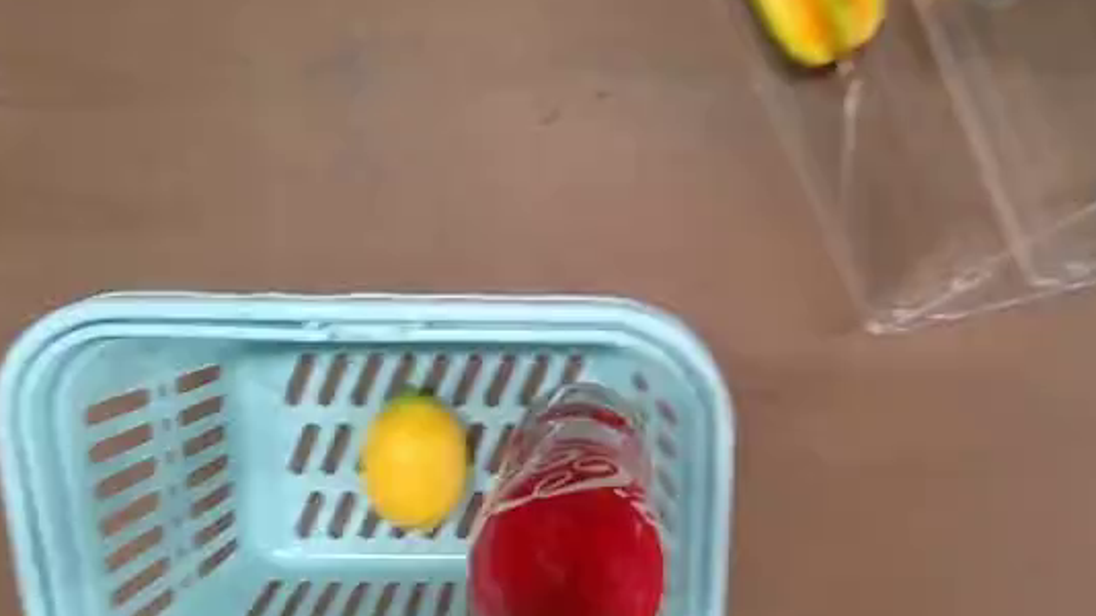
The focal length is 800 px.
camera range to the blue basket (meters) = 0.485
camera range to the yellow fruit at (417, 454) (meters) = 0.479
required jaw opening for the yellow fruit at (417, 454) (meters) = 0.063
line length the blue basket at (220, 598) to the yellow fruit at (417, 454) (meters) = 0.152
